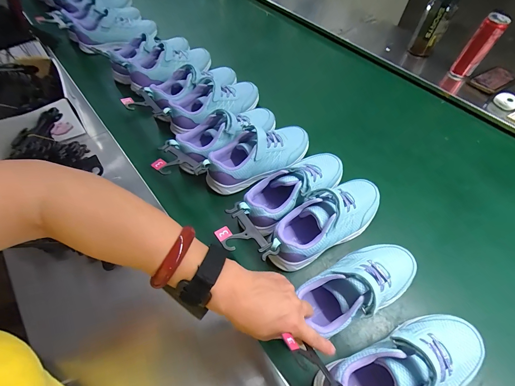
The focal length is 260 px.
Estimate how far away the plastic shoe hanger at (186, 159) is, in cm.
48.1
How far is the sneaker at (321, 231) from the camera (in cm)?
45.6
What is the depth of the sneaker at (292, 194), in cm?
49.2
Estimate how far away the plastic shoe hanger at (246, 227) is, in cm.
39.6
